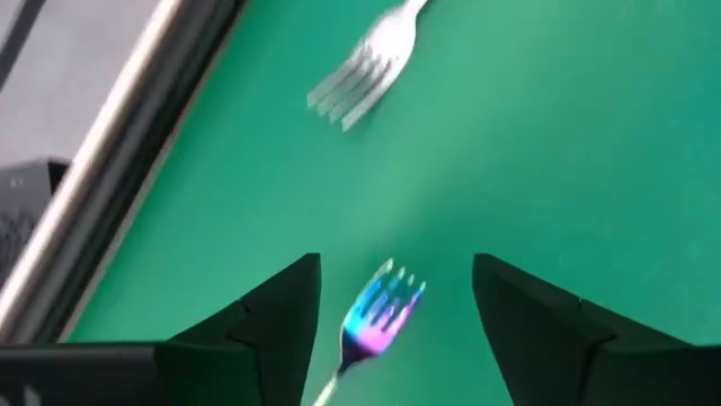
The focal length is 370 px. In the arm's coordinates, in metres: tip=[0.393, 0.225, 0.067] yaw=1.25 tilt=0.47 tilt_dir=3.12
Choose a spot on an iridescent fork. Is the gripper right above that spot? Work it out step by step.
Iridescent fork: pixel (377, 312)
Going straight down, the gripper lands at: (406, 261)
Error right in the picture: about -0.013 m
Error up in the picture: about -0.024 m
Picture right, in the arm's axes = (cos(yaw), sin(yaw)) = (cos(1.25), sin(1.25)) = (0.315, 0.949)
Picture up, in the arm's axes = (-sin(yaw), cos(yaw)) = (-0.949, 0.315)
Move = error right * picture right + error up * picture up = -0.013 * (0.315, 0.949) + (-0.024) * (-0.949, 0.315) = (0.019, -0.020) m
Target = tip + move = (0.393, 0.225) + (0.019, -0.020) = (0.412, 0.205) m
Distance to move = sqrt(0.019^2 + (-0.020)^2) = 0.028 m
Lined up (within 0.02 m)? 0.028 >= 0.02, so no
